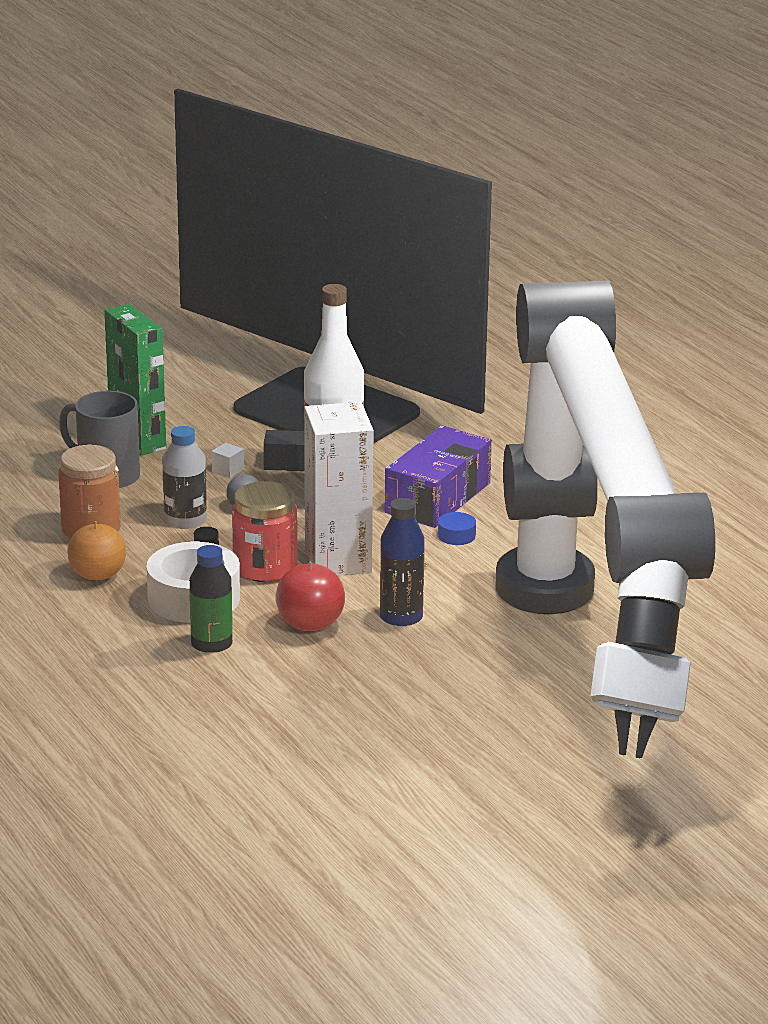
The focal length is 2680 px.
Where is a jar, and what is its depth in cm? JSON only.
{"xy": [88, 488], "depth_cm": 332.9}
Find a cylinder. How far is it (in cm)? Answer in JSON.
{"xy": [457, 528], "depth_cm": 337.3}
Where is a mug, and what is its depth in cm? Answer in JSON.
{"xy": [107, 429], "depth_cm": 345.4}
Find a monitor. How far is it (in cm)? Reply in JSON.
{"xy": [333, 226], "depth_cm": 354.9}
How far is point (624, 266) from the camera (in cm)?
413.8
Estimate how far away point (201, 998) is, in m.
2.603
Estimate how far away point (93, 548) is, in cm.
325.4
